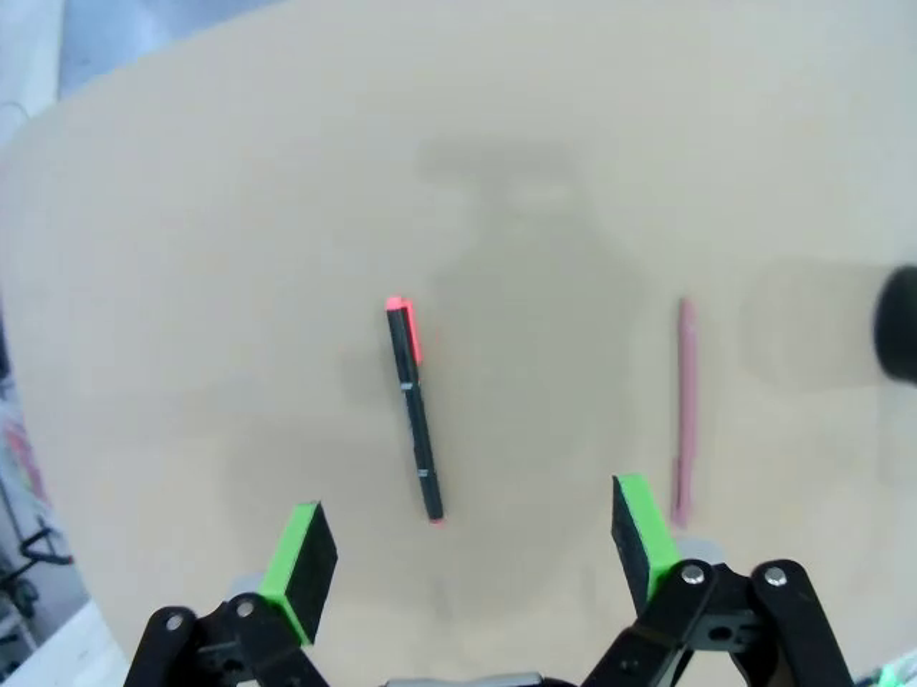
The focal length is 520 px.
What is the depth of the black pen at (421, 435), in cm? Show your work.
Actual size ≈ 13.5 cm
Edges: (397, 297), (438, 524)
Size in the image = sqrt((438 - 397)^2 + (524 - 297)^2) = 231 px
Distance = focal length * actual size / size in the image = 520 * 13.5 / 231 = 30.4 cm
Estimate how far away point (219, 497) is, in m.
0.319
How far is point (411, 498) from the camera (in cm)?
30.9
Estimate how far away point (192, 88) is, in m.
0.270
